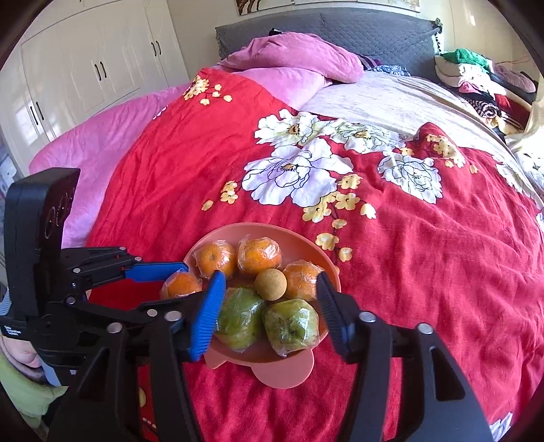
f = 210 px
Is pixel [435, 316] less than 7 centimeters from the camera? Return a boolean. False
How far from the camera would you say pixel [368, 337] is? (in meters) Relative to the camera, pixel [368, 337] sits at a depth of 0.060 meters.
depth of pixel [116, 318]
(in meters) Pixel [116, 318] lies at roughly 0.069 meters from the camera.
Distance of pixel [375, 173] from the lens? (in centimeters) The depth of pixel [375, 173] is 25.5 centimeters.
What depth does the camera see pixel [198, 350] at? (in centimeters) Pixel [198, 350] appears at a camera distance of 6.7 centimeters.
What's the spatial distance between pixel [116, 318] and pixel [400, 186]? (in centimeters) The direct distance between pixel [116, 318] and pixel [400, 186] works out to 30.1 centimeters.
